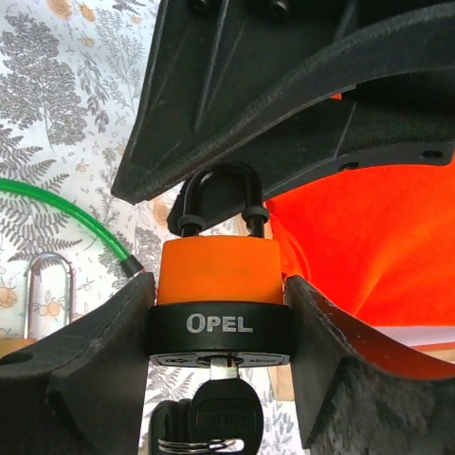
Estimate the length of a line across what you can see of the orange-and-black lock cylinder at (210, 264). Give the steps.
True span: about 4.0 cm
Edge pixels: (161, 265), (279, 264)
Apparent span = sqrt((279 - 161)^2 + (265 - 264)^2) = 118 px
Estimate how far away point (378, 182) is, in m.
0.516
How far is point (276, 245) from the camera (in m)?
0.144
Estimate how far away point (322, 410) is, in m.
0.087
